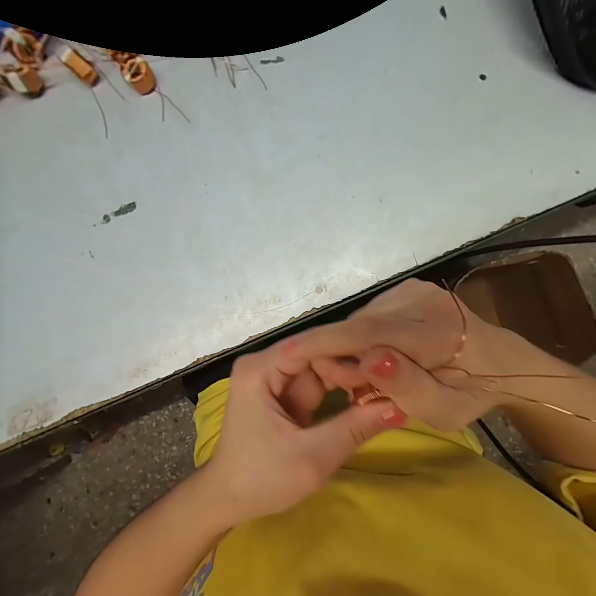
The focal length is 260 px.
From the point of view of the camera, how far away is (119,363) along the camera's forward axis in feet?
0.726

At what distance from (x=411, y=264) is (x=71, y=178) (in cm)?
31.1

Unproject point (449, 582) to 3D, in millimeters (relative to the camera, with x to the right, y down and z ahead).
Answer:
(80, 151, 140)

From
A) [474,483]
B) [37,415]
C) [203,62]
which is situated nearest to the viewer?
[474,483]

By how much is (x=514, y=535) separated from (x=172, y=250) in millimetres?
300

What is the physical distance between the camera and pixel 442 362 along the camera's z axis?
4.54 inches

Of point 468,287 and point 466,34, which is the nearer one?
point 466,34

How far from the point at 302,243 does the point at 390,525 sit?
0.206m

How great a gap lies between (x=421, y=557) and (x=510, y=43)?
0.397m

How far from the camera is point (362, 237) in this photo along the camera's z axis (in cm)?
22.5

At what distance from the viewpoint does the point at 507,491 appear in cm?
17.2

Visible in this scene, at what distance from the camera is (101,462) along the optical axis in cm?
89.8

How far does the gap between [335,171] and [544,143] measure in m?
0.181

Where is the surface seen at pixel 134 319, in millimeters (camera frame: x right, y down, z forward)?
(-138, 18, 222)

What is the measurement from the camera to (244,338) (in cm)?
22.0

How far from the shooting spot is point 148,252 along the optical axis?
0.746ft

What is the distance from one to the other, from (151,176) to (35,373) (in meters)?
0.194

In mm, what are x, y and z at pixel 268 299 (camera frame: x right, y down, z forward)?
(-24, 2, 221)

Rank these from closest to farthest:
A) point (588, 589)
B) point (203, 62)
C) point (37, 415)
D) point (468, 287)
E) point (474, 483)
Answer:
point (588, 589), point (474, 483), point (37, 415), point (203, 62), point (468, 287)

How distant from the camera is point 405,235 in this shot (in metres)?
0.223

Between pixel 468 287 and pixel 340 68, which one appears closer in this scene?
pixel 340 68

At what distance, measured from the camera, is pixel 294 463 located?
0.431 ft
